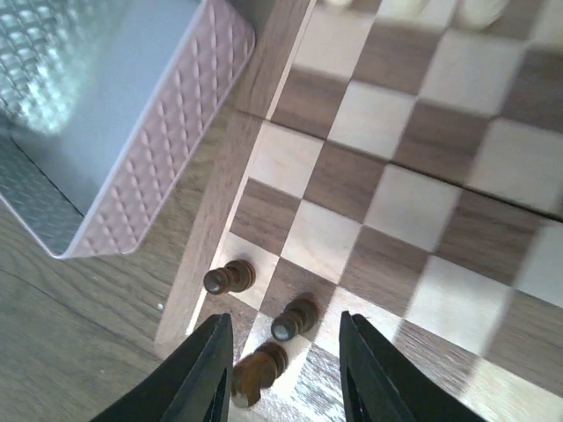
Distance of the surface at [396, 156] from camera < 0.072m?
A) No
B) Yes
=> A) No
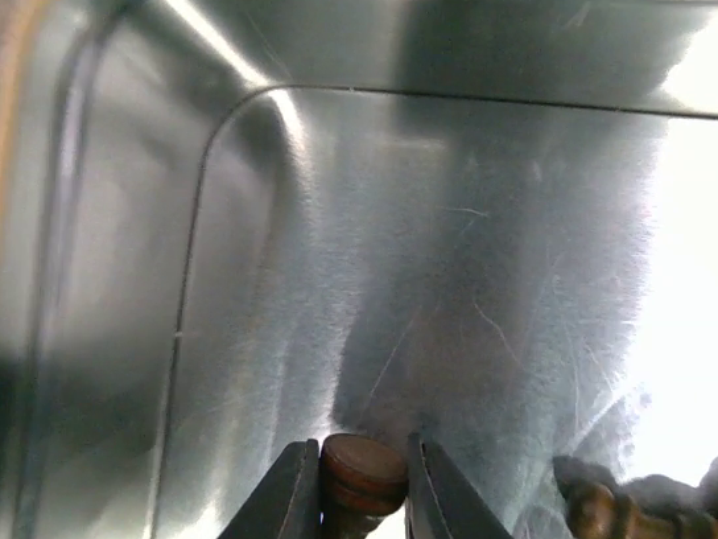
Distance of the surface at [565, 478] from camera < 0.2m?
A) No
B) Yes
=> B) Yes
